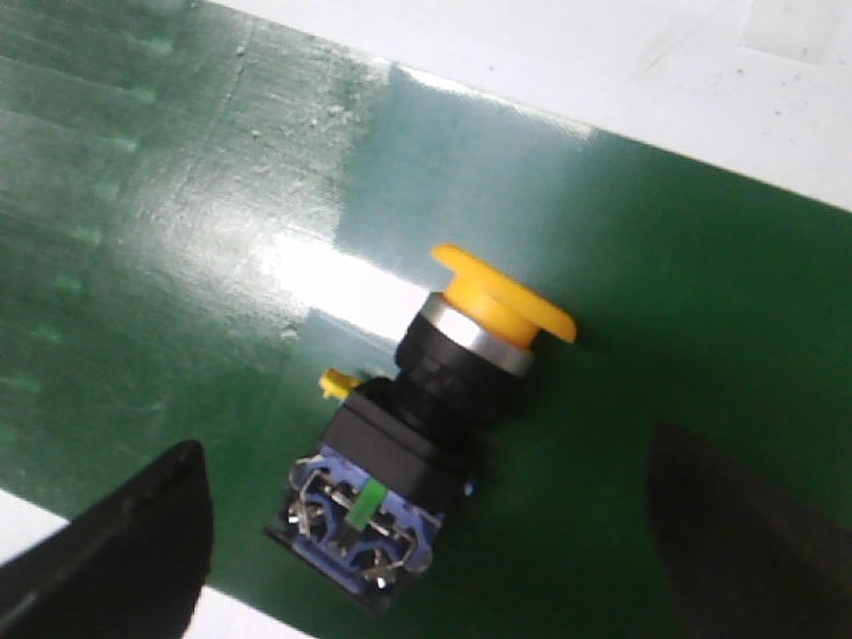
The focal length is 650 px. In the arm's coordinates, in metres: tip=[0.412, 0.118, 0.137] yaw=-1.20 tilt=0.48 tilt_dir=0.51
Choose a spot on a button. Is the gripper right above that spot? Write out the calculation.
Button: at (426, 418)
Where the gripper would land: (446, 465)
Offset right in the image ~ -0.005 m
Offset up in the image ~ 0.009 m
Image right, in the arm's axes = (cos(yaw), sin(yaw)) = (cos(-1.20), sin(-1.20)) = (0.362, -0.932)
Image up, in the arm's axes = (-sin(yaw), cos(yaw)) = (0.932, 0.362)
Move = offset right * image right + offset up * image up = -0.005 * (0.362, -0.932) + 0.009 * (0.932, 0.362) = (0.007, 0.008) m
Target = tip + move = (0.412, 0.118) + (0.007, 0.008) = (0.419, 0.126) m
Length of the move = sqrt(0.007**2 + 0.008**2) = 0.011 m
Lined up (within 0.02 m)? 0.011 < 0.02, so yes
